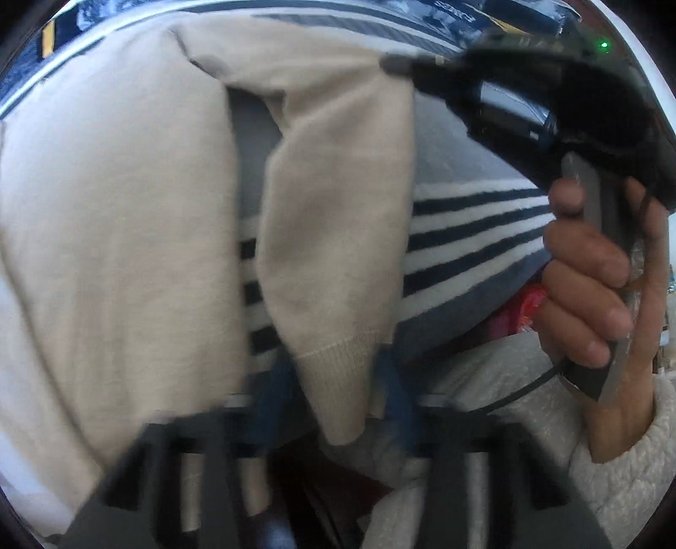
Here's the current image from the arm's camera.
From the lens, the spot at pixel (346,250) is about 0.119 m away.
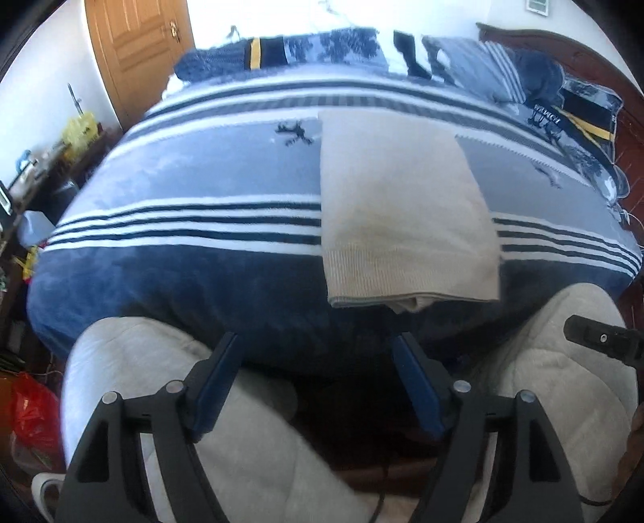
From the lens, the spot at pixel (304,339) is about 0.254 m away.
